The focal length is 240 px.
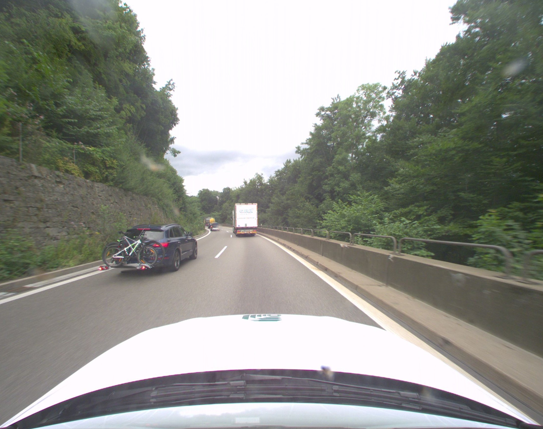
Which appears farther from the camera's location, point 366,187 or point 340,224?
point 366,187

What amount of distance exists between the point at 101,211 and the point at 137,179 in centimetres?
621

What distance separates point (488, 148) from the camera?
13.4 meters

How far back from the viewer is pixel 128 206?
14914 millimetres

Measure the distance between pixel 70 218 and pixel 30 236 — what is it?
2160mm

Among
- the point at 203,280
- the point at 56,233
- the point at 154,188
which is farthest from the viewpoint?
the point at 154,188

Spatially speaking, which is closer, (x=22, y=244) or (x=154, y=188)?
(x=22, y=244)

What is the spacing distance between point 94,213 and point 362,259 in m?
12.0

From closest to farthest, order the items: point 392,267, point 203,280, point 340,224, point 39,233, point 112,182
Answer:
1. point 392,267
2. point 203,280
3. point 39,233
4. point 112,182
5. point 340,224

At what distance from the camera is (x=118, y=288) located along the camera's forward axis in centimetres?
546

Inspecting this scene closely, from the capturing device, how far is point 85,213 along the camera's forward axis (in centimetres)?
1060

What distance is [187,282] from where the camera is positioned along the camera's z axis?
6171 millimetres

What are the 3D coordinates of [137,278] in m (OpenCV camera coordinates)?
(-3.29, 1.57, 5.64)

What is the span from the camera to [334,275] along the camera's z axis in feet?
22.6

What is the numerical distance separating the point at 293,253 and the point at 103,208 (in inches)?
364

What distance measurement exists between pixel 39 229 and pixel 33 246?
720mm

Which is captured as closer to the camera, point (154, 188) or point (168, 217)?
point (154, 188)

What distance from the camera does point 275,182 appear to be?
80060 mm

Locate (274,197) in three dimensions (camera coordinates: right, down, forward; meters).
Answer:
(0.80, -4.77, 68.63)

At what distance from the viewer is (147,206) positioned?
1786 centimetres

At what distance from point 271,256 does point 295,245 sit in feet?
13.5

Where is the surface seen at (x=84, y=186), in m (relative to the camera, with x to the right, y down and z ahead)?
(-9.02, -1.32, 11.10)

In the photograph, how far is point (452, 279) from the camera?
377cm
